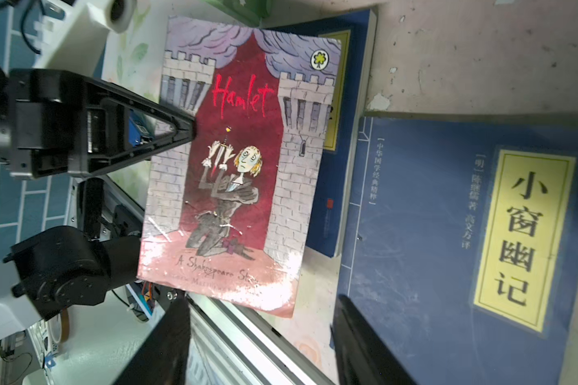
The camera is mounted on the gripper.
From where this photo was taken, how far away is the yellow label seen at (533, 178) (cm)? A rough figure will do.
I'd estimate 16 centimeters.
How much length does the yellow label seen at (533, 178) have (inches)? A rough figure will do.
About 4 inches.
